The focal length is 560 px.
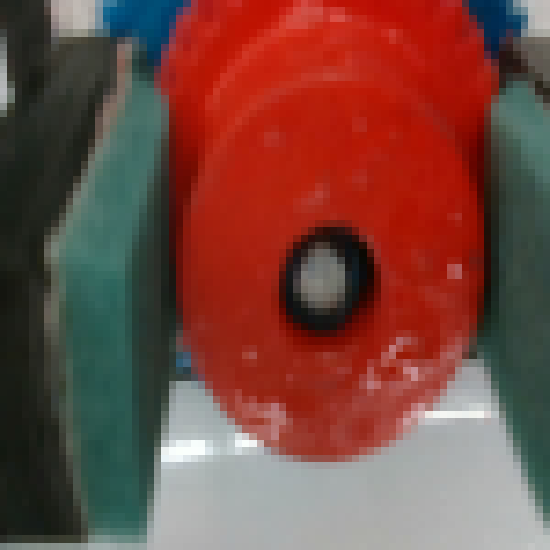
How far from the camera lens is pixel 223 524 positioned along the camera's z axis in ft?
1.159

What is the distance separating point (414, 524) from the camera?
36.1 cm

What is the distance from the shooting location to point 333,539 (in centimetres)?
35.8

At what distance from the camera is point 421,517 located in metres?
0.362

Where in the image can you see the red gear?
[326,253]
